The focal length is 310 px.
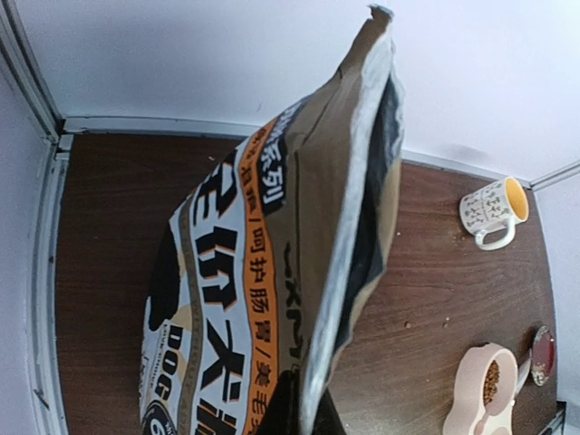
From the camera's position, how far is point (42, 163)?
1.040ft

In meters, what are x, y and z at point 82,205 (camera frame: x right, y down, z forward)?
(-0.270, -0.028, 0.315)

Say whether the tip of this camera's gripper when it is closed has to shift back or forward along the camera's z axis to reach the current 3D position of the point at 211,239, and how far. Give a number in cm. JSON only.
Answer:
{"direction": "forward", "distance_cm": 6.7}

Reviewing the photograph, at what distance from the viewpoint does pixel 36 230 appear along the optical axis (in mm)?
290

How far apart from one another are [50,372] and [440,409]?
0.58 meters

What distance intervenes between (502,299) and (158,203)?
677 millimetres

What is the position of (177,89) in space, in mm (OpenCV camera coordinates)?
(-152, -174, 337)

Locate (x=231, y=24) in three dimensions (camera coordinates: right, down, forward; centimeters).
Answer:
(-6.8, -20.6, 25.9)

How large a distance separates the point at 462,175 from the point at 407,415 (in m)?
0.49

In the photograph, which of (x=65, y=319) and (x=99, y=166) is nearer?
(x=65, y=319)

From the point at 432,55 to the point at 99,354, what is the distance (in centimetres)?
53.7

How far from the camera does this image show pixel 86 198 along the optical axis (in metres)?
0.32

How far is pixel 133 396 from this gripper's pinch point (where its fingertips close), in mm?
304

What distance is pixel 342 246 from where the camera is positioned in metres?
0.07

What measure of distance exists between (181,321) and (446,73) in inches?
16.46

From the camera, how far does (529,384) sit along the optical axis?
1.749 ft

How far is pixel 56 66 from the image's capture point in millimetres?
244

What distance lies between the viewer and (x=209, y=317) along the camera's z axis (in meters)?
0.15

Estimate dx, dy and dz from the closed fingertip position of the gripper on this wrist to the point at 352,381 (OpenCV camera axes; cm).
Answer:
(7.4, 16.1, 29.1)

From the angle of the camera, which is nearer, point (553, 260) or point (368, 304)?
point (368, 304)

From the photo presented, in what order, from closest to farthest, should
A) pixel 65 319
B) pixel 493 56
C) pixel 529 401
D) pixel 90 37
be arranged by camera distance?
pixel 90 37 < pixel 65 319 < pixel 493 56 < pixel 529 401

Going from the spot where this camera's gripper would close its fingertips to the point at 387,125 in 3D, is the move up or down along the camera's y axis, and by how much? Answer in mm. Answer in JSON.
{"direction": "up", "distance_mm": 80}

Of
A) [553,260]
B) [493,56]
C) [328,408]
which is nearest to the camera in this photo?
[328,408]

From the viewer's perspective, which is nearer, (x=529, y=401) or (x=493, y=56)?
(x=493, y=56)

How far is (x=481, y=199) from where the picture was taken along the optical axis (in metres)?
0.50

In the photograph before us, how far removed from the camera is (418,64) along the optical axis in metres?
0.33

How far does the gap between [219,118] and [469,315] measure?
55.1 cm
